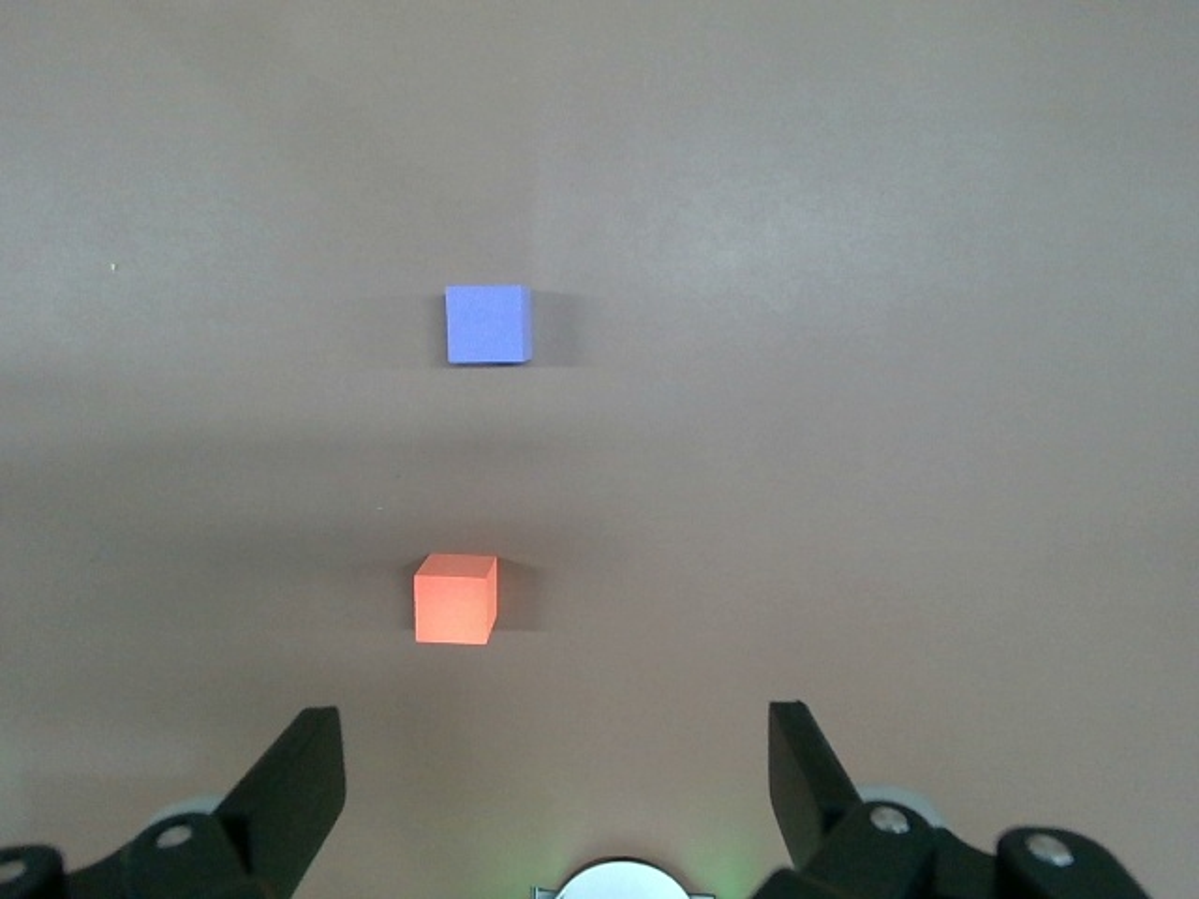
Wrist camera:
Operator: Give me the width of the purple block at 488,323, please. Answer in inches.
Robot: 2.7 in
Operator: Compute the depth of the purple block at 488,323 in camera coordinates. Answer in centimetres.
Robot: 56.8 cm
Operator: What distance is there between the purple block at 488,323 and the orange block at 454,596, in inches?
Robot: 9.2 in
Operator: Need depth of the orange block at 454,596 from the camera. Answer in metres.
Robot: 0.620 m
